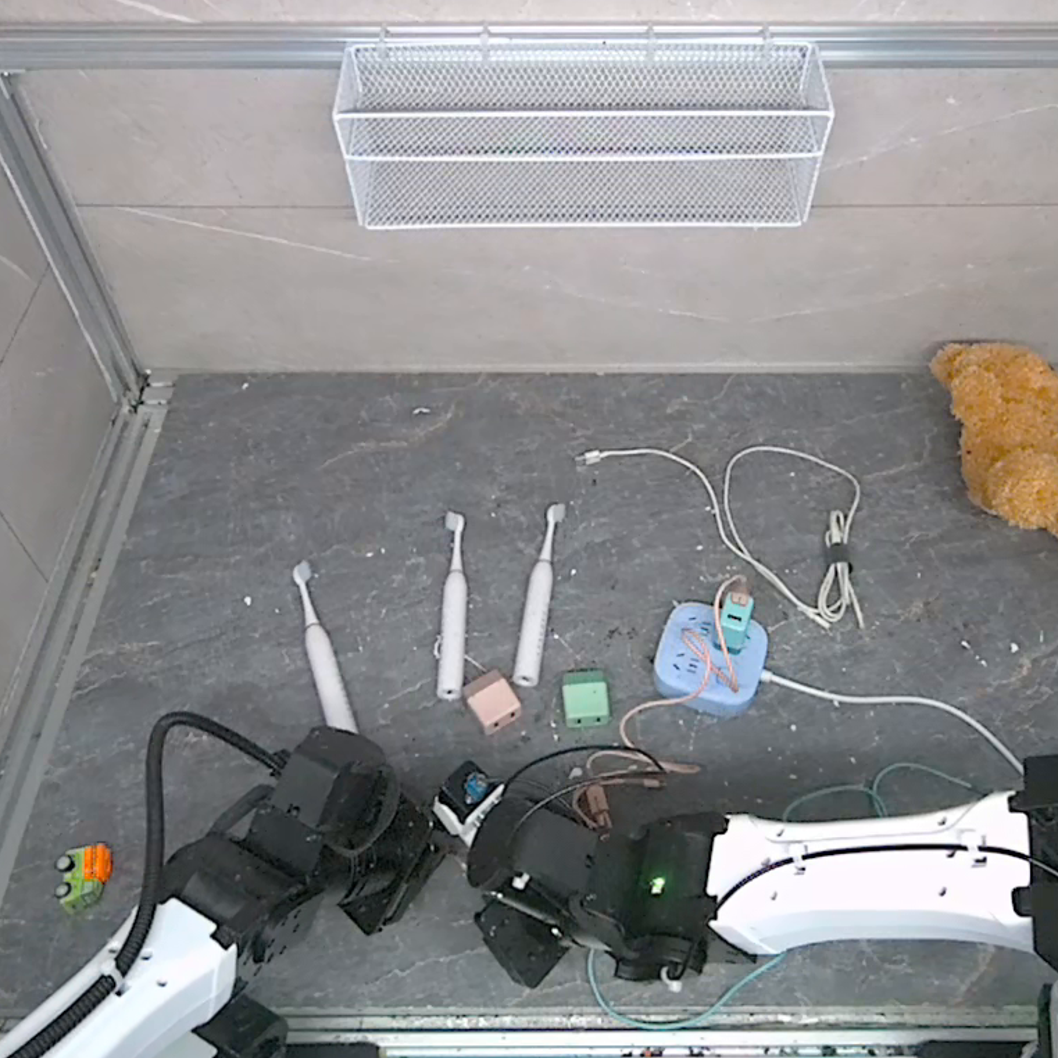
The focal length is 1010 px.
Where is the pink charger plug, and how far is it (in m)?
(494, 704), 0.938 m
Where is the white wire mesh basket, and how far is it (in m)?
(429, 118), 0.874 m
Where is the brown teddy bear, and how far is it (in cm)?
(1011, 407), 108.4 cm
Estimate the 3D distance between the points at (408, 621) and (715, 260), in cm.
51.7
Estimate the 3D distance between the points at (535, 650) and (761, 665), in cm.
21.6
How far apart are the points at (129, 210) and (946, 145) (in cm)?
86.4
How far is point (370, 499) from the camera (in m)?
1.122
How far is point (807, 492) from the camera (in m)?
1.122
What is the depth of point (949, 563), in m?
1.065
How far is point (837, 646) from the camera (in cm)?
100.5
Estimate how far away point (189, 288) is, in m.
1.164
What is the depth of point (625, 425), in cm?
118.9
